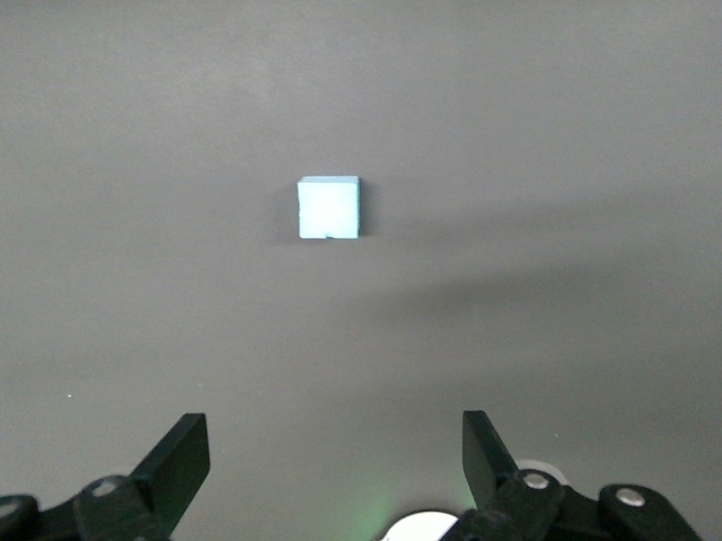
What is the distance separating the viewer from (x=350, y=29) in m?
0.46

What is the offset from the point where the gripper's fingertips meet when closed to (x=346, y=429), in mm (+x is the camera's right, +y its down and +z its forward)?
(-14, 153, 443)

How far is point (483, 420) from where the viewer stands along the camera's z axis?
139mm

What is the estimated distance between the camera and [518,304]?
0.55 m

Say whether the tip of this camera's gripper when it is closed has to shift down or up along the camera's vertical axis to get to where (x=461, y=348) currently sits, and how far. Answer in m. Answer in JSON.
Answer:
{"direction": "down", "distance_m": 0.033}

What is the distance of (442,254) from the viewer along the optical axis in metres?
0.53

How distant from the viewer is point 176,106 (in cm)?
48.2

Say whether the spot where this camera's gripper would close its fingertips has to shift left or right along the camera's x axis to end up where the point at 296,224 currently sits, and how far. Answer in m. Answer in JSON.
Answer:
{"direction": "left", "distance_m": 0.071}

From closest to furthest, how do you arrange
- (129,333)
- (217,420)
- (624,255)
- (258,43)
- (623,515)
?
1. (623,515)
2. (258,43)
3. (624,255)
4. (129,333)
5. (217,420)

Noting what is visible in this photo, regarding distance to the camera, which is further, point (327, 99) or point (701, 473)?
point (701, 473)

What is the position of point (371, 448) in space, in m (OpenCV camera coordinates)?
(0.010, 0.244, 0.616)

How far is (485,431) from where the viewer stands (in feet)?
0.43

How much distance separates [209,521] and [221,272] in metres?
0.41

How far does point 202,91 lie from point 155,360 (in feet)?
1.14

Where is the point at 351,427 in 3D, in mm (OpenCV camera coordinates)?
(-18, 212, 606)

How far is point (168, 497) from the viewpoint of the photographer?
122 mm

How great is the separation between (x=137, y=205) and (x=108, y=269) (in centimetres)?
9.3

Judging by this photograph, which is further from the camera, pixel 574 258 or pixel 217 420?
pixel 217 420

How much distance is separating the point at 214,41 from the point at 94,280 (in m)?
0.32

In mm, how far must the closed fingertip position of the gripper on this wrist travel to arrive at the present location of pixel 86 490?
83

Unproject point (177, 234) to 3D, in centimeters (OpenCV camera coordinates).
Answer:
(-22.6, -4.9, 52.7)

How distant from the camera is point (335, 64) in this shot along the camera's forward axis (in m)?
0.47

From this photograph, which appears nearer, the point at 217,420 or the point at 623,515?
the point at 623,515

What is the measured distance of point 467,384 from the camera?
1.908 feet

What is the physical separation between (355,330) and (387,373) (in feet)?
0.24

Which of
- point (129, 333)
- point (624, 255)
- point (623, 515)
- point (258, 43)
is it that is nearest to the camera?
point (623, 515)

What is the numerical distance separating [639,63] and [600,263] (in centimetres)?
22.1
